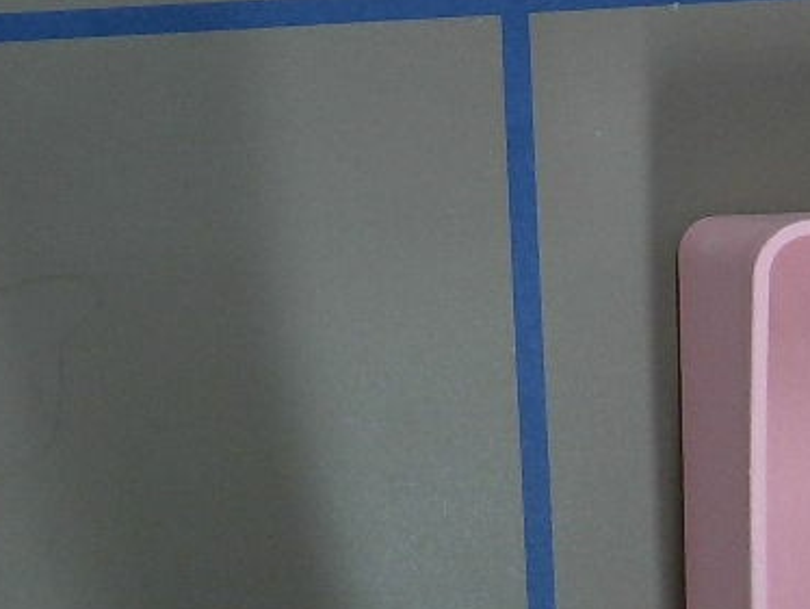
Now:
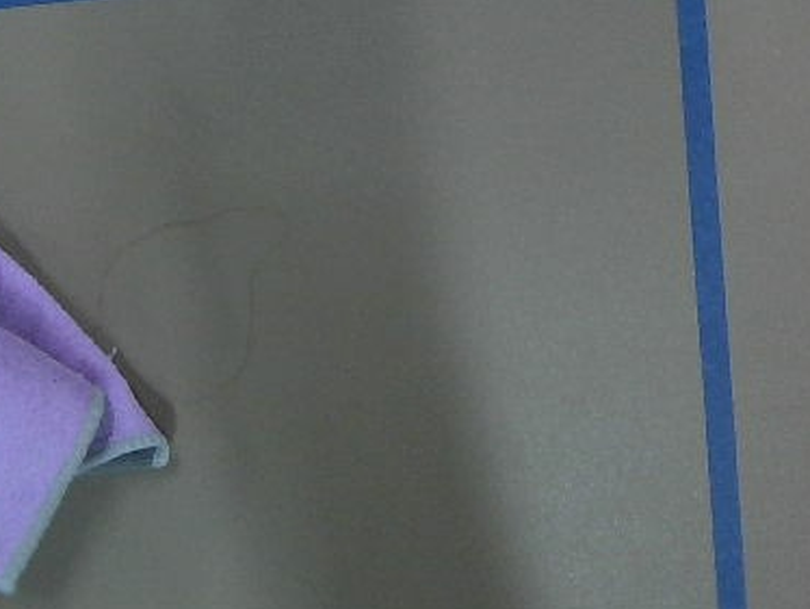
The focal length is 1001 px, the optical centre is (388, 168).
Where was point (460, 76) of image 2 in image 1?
[287, 145]
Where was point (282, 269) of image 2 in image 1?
[96, 340]
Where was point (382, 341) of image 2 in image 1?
[199, 416]
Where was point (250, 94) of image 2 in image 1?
[65, 155]
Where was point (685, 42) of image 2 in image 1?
[511, 119]
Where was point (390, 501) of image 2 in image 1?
[204, 582]
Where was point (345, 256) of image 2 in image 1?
[163, 327]
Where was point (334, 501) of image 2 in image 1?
[145, 583]
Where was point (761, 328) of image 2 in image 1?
[578, 404]
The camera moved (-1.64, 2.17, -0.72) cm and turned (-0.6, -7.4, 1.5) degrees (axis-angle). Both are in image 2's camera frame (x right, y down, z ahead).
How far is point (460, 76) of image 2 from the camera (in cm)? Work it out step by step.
Match in image 1: (287, 145)
Lens distortion: small
With the camera's turn undone = (287, 145) rotated by (0.6, 7.4, -1.5) degrees = (416, 136)
Disparity in y = 136 - 76 = 60 px
Pixels from centre = 136 - 168 = -32 px
Depth = (focal length * move down - pixels from centre * move ahead) / disparity = (1001 * 2.17 - (-32) * (-0.72)) / 60 = (2172.17 - 23.04) / 60 = 2149.13 / 60 = 35.8 cm
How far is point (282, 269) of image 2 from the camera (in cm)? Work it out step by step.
Match in image 1: (96, 340)
Lens distortion: small
With the camera's turn undone = (96, 340) rotated by (0.6, 7.4, -1.5) degrees = (237, 330)
Disparity in y = 330 - 269 = 61 px
Pixels from centre = 330 - 168 = 162 px
Depth = (focal length * move down - pixels from centre * move ahead) / disparity = (1001 * 2.17 - 162 * (-0.72)) / 61 = (2172.17 - (-116.64)) / 61 = 2288.81 / 61 = 37.5 cm
